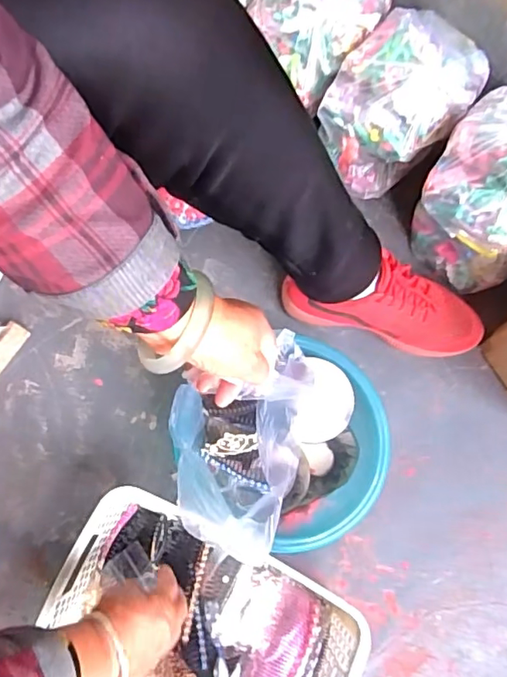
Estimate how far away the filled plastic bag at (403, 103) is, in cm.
62.9
